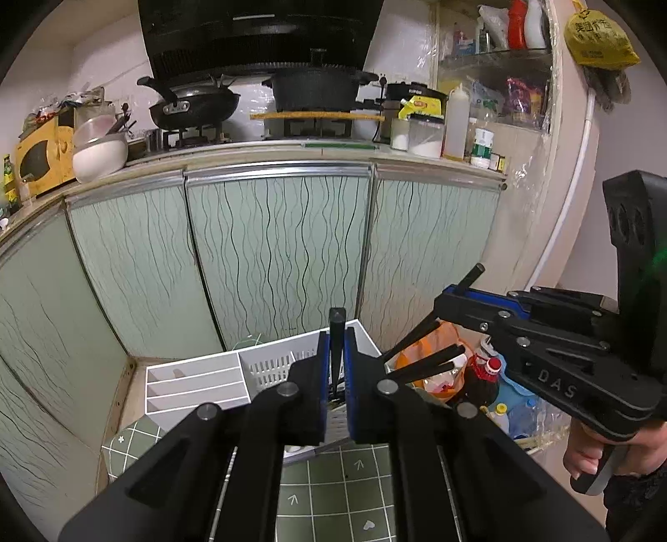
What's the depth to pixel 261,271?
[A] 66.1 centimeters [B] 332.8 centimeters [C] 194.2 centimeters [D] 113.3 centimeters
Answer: [A]
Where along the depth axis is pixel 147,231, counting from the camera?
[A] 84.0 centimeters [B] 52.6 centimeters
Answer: [B]
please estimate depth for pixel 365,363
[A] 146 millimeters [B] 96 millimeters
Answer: [B]
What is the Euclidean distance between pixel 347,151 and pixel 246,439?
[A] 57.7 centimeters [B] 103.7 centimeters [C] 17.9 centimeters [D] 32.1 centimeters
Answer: [A]
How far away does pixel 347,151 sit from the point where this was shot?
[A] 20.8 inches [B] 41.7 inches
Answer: [A]
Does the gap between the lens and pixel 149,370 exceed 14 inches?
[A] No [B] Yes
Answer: [A]
